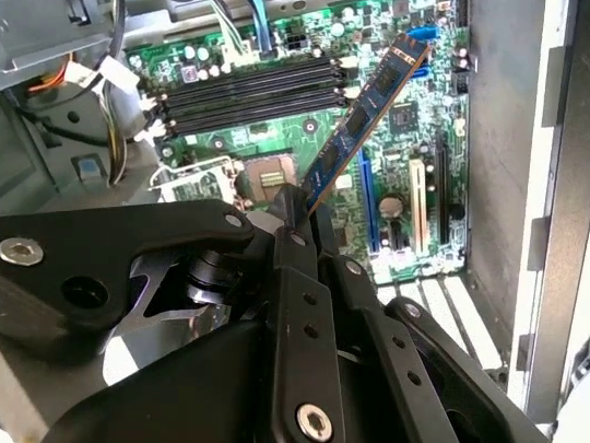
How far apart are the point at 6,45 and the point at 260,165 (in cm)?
19.5

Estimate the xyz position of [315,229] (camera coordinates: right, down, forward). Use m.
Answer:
(0.007, 0.003, 0.144)

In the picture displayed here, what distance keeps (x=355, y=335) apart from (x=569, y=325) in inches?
7.66

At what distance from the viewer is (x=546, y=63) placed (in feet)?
0.576

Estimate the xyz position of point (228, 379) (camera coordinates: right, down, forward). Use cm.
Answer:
(-1.1, 2.7, 7.2)

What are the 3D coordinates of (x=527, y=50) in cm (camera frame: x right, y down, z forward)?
(12.4, -9.1, 23.4)

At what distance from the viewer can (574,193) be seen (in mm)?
197

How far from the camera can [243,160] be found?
0.352 m

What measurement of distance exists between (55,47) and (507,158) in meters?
0.278

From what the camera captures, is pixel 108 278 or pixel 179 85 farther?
pixel 179 85

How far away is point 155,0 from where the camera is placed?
0.309m

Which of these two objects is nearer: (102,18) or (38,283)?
(38,283)

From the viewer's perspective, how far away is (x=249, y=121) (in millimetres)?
334

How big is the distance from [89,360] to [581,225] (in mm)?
217

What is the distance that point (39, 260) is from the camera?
0.231 ft

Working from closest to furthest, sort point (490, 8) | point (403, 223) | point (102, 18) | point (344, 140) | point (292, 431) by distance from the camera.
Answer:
1. point (292, 431)
2. point (344, 140)
3. point (490, 8)
4. point (102, 18)
5. point (403, 223)

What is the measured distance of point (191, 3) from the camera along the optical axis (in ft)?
1.014

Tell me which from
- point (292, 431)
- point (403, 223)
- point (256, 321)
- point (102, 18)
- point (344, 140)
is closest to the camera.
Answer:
point (292, 431)

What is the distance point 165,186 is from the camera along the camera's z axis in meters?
0.338

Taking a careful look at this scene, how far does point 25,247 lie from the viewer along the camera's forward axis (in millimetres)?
72

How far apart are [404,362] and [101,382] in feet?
0.183

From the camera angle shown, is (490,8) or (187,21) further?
(187,21)
